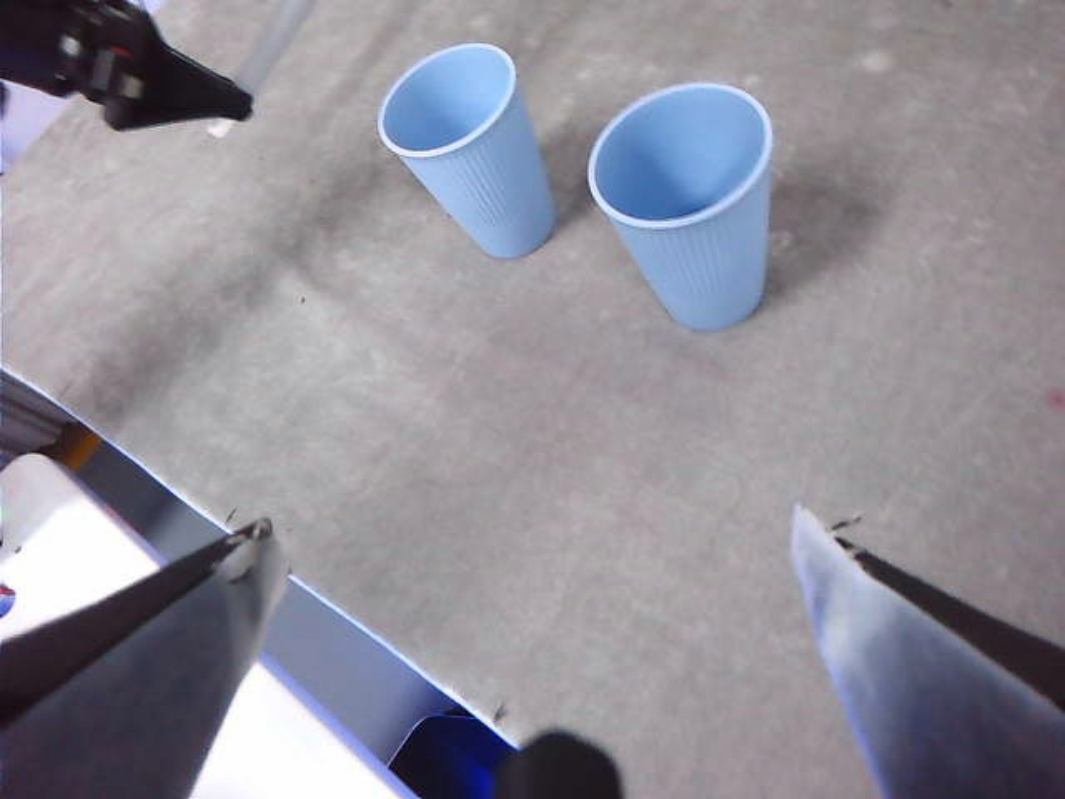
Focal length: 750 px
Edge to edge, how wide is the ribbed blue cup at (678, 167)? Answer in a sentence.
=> I'd say 7.7 cm.
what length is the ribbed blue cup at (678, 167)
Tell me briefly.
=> 11.6 cm or so.
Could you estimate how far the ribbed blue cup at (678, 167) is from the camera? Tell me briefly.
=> Approximately 38.6 cm.
